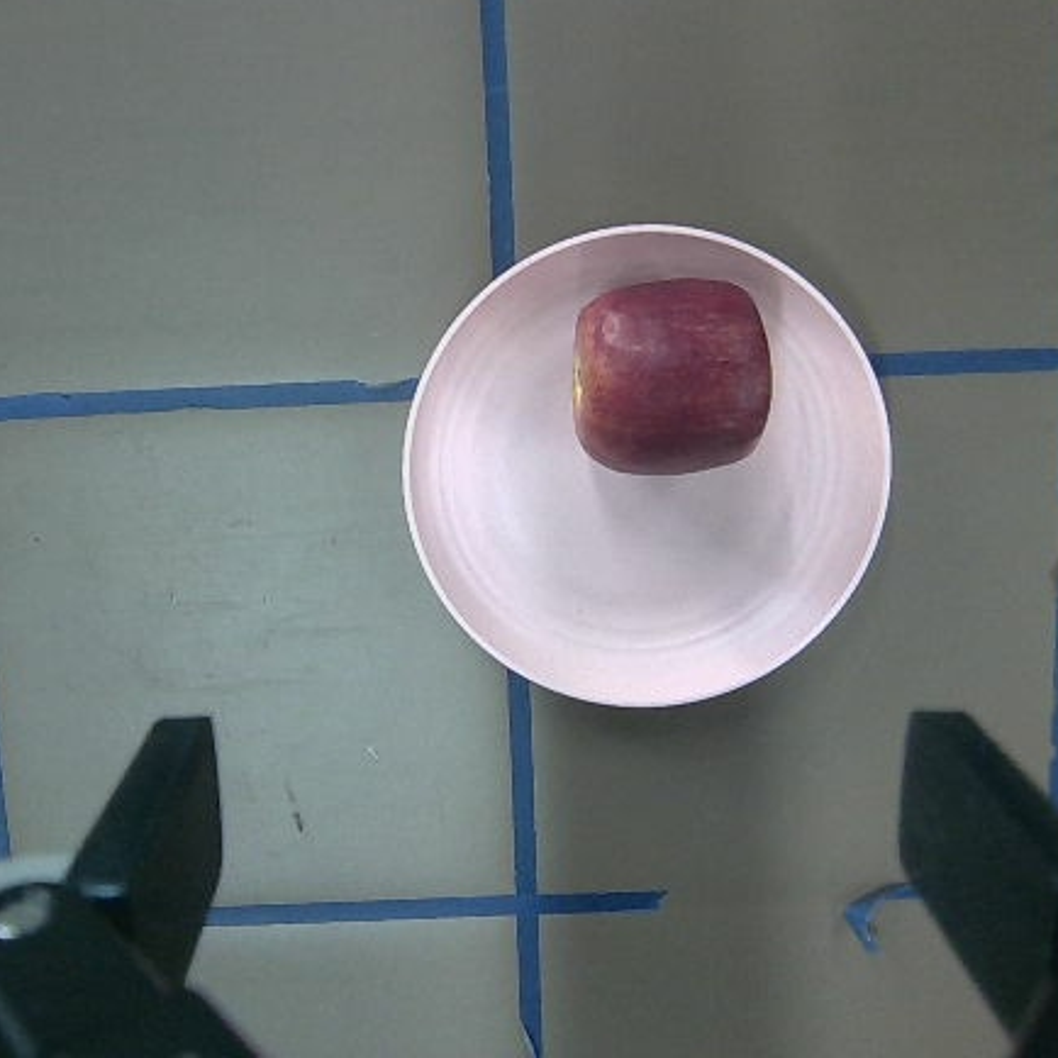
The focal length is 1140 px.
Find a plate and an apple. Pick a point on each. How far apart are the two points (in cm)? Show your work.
Plate: pixel (652, 610), depth ≈ 48.9 cm
Apple: pixel (671, 376), depth ≈ 39.7 cm
Gap across the image ≈ 9.3 cm
Depth gap = 48.9 - 39.7 = 9.2 cm
Distance = √(gap across the image² + depth gap²) = √(9.3² + 9.2²) = 13.1 cm
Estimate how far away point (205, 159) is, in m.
0.47
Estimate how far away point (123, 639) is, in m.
0.50
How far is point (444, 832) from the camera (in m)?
0.51
